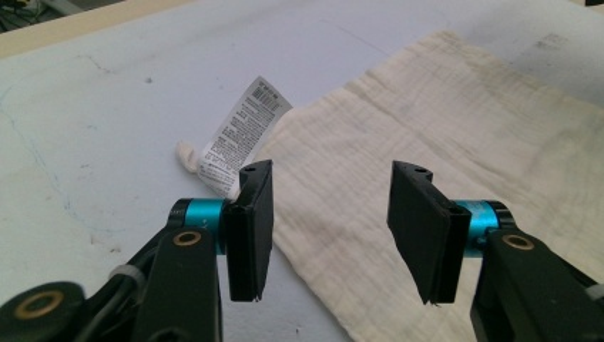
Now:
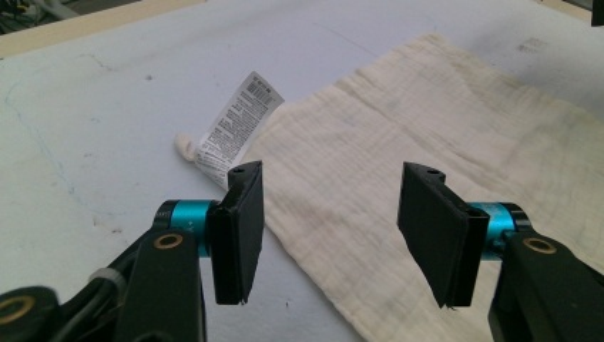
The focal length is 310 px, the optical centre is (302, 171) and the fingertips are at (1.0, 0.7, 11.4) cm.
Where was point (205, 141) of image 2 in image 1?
[208, 152]
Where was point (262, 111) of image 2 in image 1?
[269, 118]
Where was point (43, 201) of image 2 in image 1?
[37, 217]
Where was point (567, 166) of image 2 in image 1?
[594, 174]
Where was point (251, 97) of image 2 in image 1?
[257, 103]
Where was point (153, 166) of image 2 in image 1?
[153, 177]
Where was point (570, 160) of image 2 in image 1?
[596, 168]
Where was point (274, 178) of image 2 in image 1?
[281, 191]
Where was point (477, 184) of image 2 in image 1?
[498, 196]
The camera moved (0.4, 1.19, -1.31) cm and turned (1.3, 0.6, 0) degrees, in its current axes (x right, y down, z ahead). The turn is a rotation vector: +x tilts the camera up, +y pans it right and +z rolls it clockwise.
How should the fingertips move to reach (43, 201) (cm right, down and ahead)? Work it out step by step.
Same point in image 1: (37, 217)
Lens distortion: small
Corrected for the turn = (37, 217) rotated by (-1.3, -0.6, 0) degrees = (30, 225)
Parallax in y = 225 - 201 = 24 px
Pixels from centre = 225 - 171 = 54 px
Depth = (focal length · move down - pixels from centre · move ahead) / parallax = (310 · 1.19 - 54 · (-1.31)) / 24 = (368.9 - (-70.74)) / 24 = 439.64 / 24 = 18.3 cm
Right of the camera ≈ -15.5 cm
Down from the camera ≈ 1.8 cm
From the fingertips = (right, down, depth) - fingertips = (-15.5, 1.8, 18.3) - (1.0, 0.7, 11.4) = (-16.5, 1.1, 6.9) cm
Is that point where the fingertips would close? no
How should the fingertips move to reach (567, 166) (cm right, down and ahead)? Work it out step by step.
Same point in image 1: (594, 174)
Lens distortion: small
Corrected for the turn = (594, 174) rotated by (-1.3, -0.6, 0) degrees = (588, 181)
Parallax in x = 588 - 567 = 21 px
Pixels from centre = 588 - 302 = 286 px
Depth = (focal length · move right - pixels from centre · move ahead) / parallax = (310 · 0.4 - 286 · (-1.31)) / 21 = (124 - (-374.66)) / 21 = 498.66 / 21 = 23.7 cm
Right of the camera ≈ 20.5 cm
Down from the camera ≈ -0.4 cm
From the fingertips = (right, down, depth) - fingertips = (20.5, -0.4, 23.7) - (1.0, 0.7, 11.4) = (19.5, -1.1, 12.3) cm
Is that point where the fingertips would close? no
